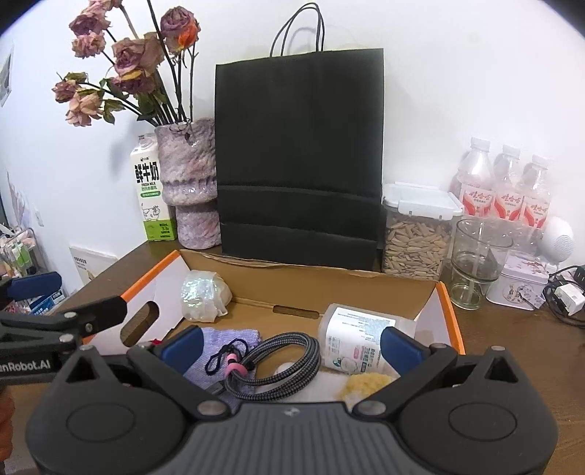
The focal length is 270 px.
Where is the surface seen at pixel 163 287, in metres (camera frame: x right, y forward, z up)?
(-0.161, 0.310, -0.030)

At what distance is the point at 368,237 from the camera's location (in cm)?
37.6

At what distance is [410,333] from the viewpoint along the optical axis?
213 mm

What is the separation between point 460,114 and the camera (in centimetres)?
33.2

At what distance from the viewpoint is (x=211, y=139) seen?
1.350 feet

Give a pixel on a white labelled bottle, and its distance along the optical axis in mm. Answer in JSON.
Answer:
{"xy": [358, 344], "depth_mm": 220}

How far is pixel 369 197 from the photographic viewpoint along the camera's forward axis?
34.7 cm

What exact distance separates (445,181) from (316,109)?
0.254 meters

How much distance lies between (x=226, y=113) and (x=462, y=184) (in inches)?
14.90

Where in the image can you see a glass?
[475, 270]

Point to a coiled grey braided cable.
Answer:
[278,362]

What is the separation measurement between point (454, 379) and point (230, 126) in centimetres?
40.8

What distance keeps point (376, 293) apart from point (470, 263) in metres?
0.163

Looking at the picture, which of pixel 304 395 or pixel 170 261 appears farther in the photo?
pixel 170 261

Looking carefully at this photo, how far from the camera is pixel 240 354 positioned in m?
0.257

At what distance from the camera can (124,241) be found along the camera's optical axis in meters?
0.761

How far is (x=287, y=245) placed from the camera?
1.401 feet

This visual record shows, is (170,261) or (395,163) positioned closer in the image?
(170,261)

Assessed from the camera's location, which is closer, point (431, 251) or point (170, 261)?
point (170, 261)

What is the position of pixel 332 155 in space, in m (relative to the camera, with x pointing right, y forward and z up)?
(0.052, 0.340, 0.144)

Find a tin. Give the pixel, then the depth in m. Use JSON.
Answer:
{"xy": [519, 285], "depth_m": 0.300}

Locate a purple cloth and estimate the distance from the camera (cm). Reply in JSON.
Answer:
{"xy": [227, 340], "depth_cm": 28.9}
